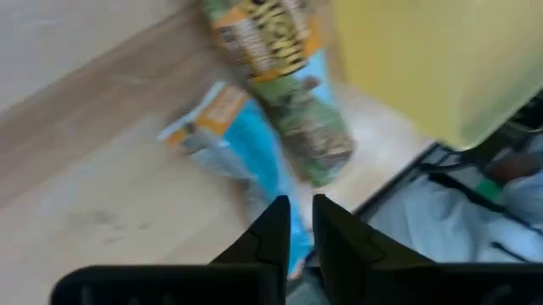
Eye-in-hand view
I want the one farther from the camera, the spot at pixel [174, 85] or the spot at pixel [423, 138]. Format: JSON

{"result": "spot at pixel [423, 138]"}

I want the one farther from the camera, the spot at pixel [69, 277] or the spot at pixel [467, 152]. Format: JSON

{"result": "spot at pixel [467, 152]"}

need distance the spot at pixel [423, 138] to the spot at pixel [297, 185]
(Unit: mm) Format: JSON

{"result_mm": 131}

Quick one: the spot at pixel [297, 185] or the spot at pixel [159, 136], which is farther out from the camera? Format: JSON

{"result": "spot at pixel [297, 185]"}

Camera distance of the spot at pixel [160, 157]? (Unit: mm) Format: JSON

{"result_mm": 121}

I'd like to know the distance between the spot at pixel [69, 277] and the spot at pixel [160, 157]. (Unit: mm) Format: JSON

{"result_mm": 90}

